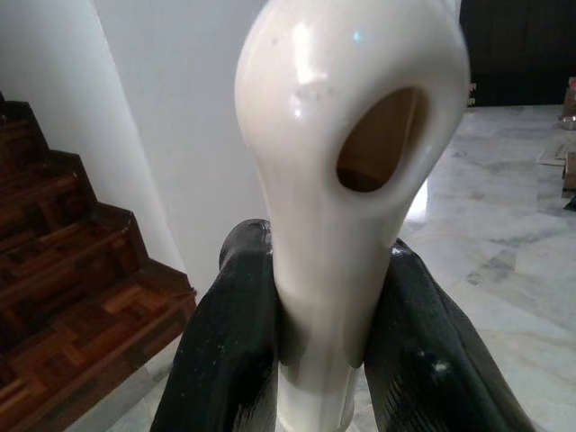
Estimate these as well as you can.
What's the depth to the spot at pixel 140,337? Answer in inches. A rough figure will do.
36 inches
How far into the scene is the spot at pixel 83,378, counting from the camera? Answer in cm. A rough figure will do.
84 centimetres
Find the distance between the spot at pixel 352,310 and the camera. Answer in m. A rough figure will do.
0.07 metres
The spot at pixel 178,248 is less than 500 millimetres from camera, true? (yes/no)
no
